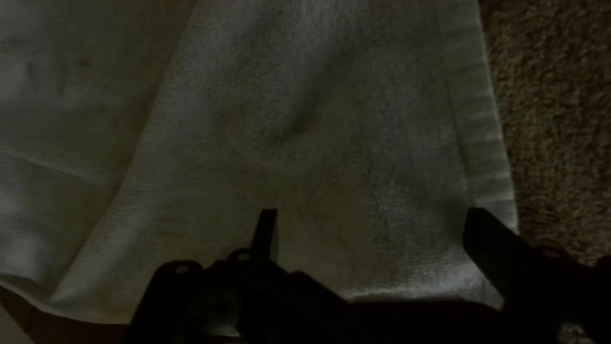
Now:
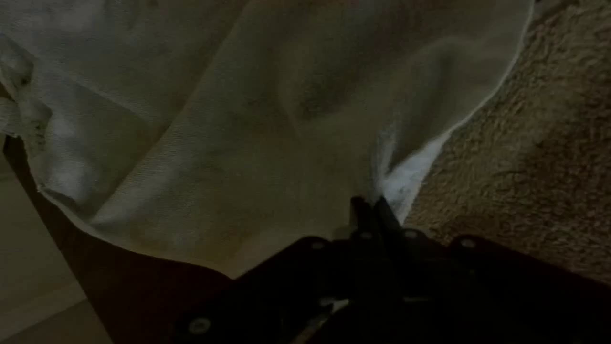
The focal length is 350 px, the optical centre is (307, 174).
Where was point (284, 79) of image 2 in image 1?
[234, 123]
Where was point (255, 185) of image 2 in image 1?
[224, 234]
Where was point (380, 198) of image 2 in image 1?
moved
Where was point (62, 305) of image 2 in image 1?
out of view
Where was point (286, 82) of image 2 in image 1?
[237, 125]
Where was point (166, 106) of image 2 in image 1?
[116, 165]
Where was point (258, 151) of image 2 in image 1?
[221, 199]
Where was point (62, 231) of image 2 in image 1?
[24, 313]
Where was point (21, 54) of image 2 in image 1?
out of view
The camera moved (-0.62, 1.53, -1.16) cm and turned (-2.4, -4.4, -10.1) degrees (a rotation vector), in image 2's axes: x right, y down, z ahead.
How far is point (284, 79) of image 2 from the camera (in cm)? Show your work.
Match in image 1: (234, 123)
Lens distortion: small
Without the rotation = (234, 123) rotated by (2.4, 4.4, 10.1) degrees = (272, 99)
Parallax in y = 99 - 79 = 20 px
Pixels from centre = 99 - 174 = -75 px
Depth = (focal length * move down - pixels from centre * move ahead) / parallax = (350 * 1.53 - (-75) * (-1.16)) / 20 = (535.5 - 87) / 20 = 448.5 / 20 = 22.4 cm
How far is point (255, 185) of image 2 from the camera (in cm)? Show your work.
Match in image 1: (224, 234)
Lens distortion: small
Without the rotation = (224, 234) rotated by (2.4, 4.4, 10.1) degrees = (244, 205)
Parallax in y = 205 - 185 = 20 px
Pixels from centre = 205 - 174 = 31 px
Depth = (focal length * move down - pixels from centre * move ahead) / parallax = (350 * 1.53 - 31 * (-1.16)) / 20 = (535.5 - (-35.96)) / 20 = 571.46 / 20 = 28.6 cm
